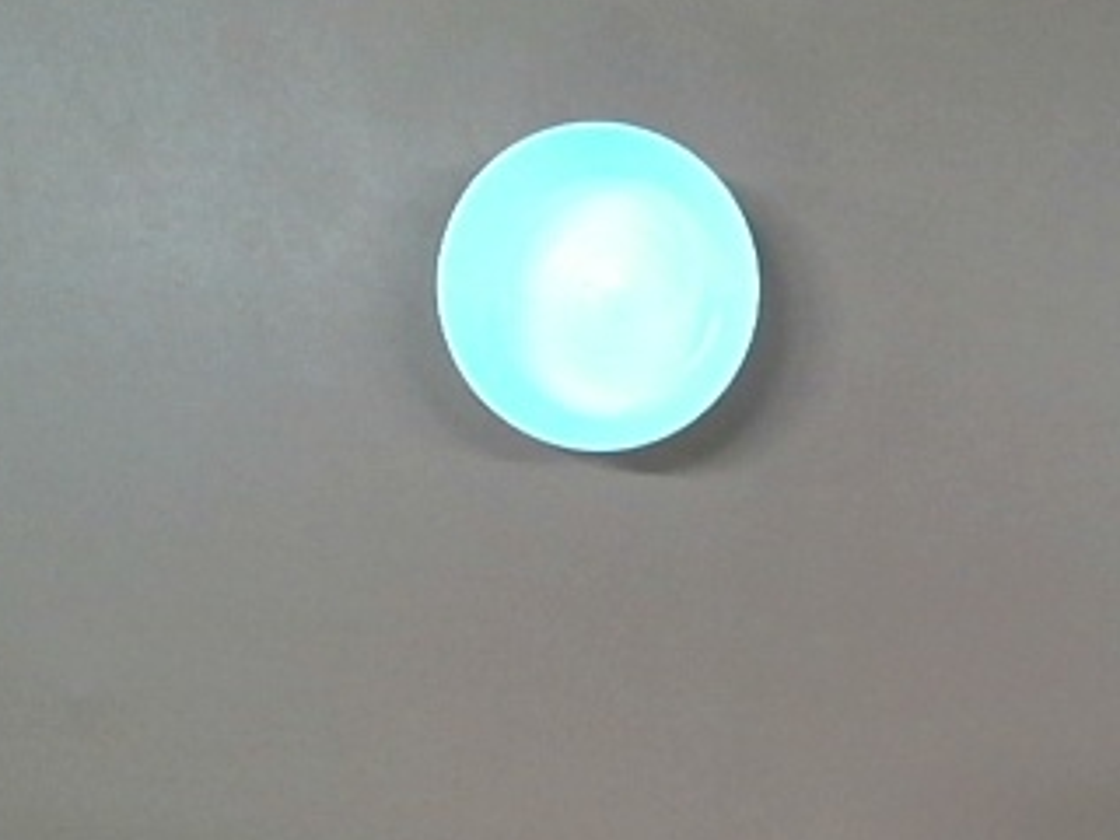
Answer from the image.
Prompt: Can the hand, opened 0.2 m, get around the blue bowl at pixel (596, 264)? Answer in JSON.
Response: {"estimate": true}

